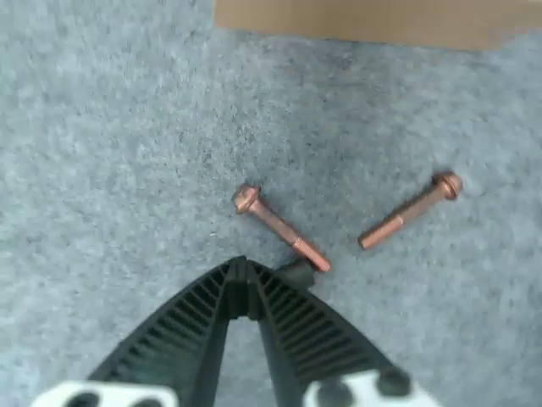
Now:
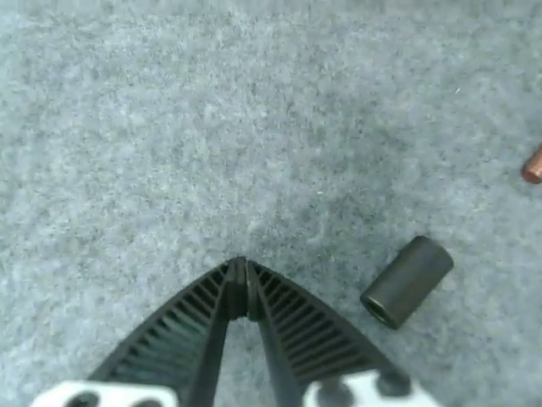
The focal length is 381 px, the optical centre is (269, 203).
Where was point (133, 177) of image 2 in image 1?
[74, 197]
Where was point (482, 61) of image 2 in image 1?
[363, 146]
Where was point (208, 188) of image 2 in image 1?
[133, 215]
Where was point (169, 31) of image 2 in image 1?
[117, 67]
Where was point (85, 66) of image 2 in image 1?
[39, 88]
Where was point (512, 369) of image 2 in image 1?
hidden
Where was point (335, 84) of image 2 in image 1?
[248, 145]
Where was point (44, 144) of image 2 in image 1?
[1, 157]
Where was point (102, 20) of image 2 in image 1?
[56, 44]
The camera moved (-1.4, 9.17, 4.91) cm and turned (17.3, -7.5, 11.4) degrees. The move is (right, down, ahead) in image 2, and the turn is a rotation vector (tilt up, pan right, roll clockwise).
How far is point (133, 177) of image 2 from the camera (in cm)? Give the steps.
Match in image 1: (74, 197)
Lens distortion: small
With the camera's turn undone = (74, 197) rotated by (-17.3, 7.5, -11.4) degrees = (139, 346)
Parallax in y = 346 - 177 = 169 px
Pixels from centre = 346 - 203 = 143 px
Depth = (focal length * move down - pixels from centre * move ahead) / parallax = (381 * 9.17 - 143 * 4.91) / 169 = (3493.77 - 702.13) / 169 = 2791.64 / 169 = 16.5 cm
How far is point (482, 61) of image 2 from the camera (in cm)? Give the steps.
Match in image 1: (363, 146)
Lens distortion: small
With the camera's turn undone = (363, 146) rotated by (-17.3, 7.5, -11.4) degrees = (415, 238)
Parallax in y = 238 - 61 = 177 px
Pixels from centre = 238 - 203 = 35 px
Depth = (focal length * move down - pixels from centre * move ahead) / parallax = (381 * 9.17 - 35 * 4.91) / 177 = (3493.77 - 171.85) / 177 = 3321.92 / 177 = 18.8 cm
